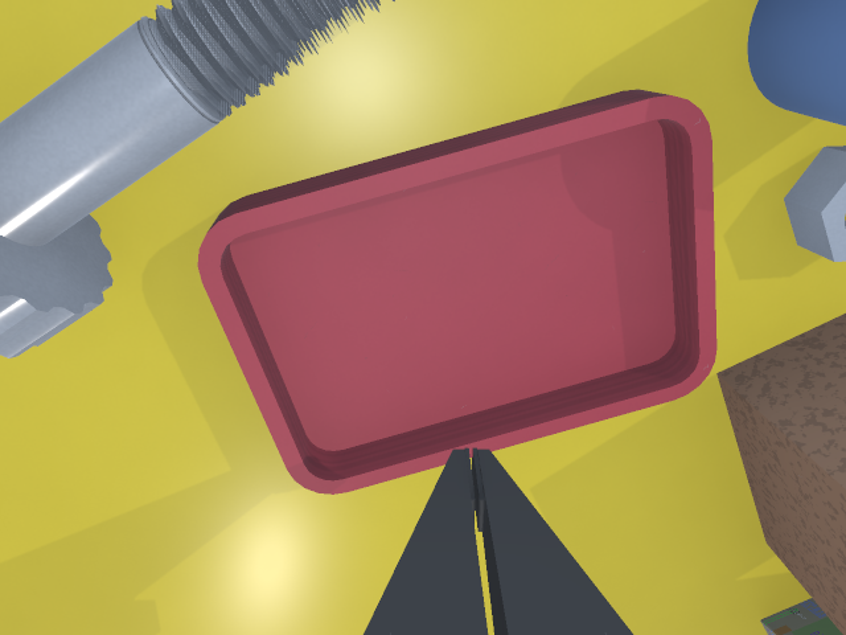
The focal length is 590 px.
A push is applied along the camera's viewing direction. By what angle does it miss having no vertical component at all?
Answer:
about 64 degrees
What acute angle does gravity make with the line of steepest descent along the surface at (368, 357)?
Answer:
about 90 degrees
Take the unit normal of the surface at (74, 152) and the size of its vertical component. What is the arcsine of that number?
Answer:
about 84 degrees
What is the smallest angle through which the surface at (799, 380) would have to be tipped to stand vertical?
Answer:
about 0 degrees
